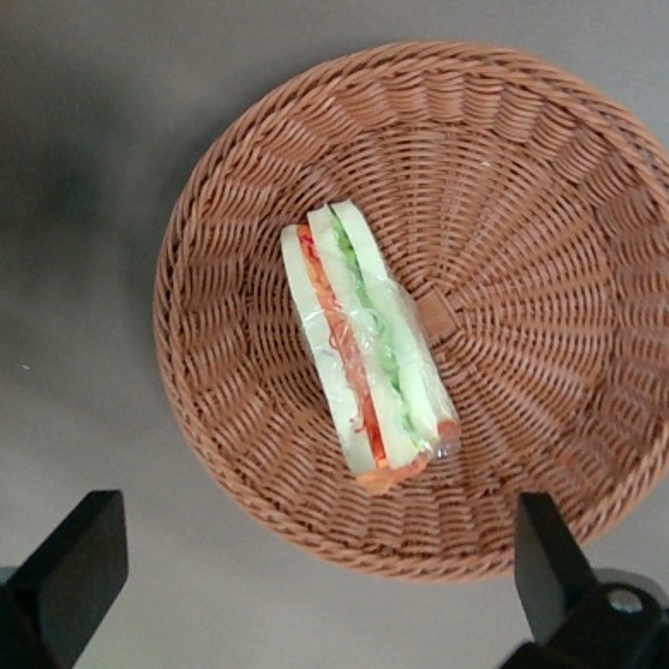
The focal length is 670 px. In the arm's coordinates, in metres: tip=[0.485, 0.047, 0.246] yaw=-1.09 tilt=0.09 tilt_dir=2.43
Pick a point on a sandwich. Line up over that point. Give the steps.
Sandwich: pixel (366, 354)
Going straight down, the gripper lands at: (374, 336)
Error right in the picture ≈ -0.003 m
Error up in the picture ≈ -0.008 m
Picture right, in the arm's axes = (cos(yaw), sin(yaw)) = (cos(-1.09), sin(-1.09)) = (0.462, -0.887)
Picture up, in the arm's axes = (-sin(yaw), cos(yaw)) = (0.887, 0.462)
Move = error right × picture right + error up × picture up = -0.003 × (0.462, -0.887) + (-0.008) × (0.887, 0.462) = (-0.008, -0.001) m
Target = tip + move = (0.485, 0.047) + (-0.008, -0.001) = (0.477, 0.046) m
Length of the move = √((-0.008)² + (-0.001)²) = 0.008 m
Lined up to begin with (within 0.02 m)? 0.008 < 0.02, so yes
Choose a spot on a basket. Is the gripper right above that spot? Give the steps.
Basket: pixel (577, 211)
Going straight down, the gripper lands at: (374, 336)
Error right in the picture ≈ 0.107 m
Error up in the picture ≈ 0.051 m
Picture right, in the arm's axes = (cos(yaw), sin(yaw)) = (cos(-1.09), sin(-1.09)) = (0.462, -0.887)
Picture up, in the arm's axes = (-sin(yaw), cos(yaw)) = (0.887, 0.462)
Move = error right × picture right + error up × picture up = 0.107 × (0.462, -0.887) + 0.051 × (0.887, 0.462) = (0.095, -0.071) m
Target = tip + move = (0.485, 0.047) + (0.095, -0.071) = (0.580, -0.024) m
Length of the move = √(0.095² + (-0.071)²) = 0.119 m
Lined up (within 0.02 m)? 0.119 ≥ 0.02, so no
